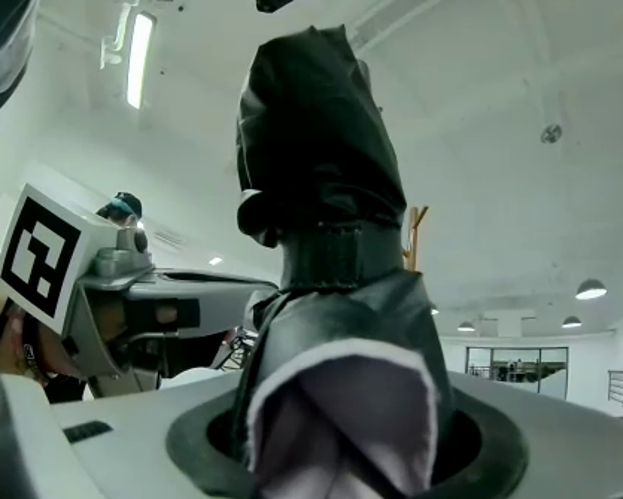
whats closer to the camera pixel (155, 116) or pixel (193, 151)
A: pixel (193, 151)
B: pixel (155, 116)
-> B
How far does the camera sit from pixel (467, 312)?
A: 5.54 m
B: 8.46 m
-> A
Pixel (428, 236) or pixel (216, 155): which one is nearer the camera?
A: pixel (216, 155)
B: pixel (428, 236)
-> A
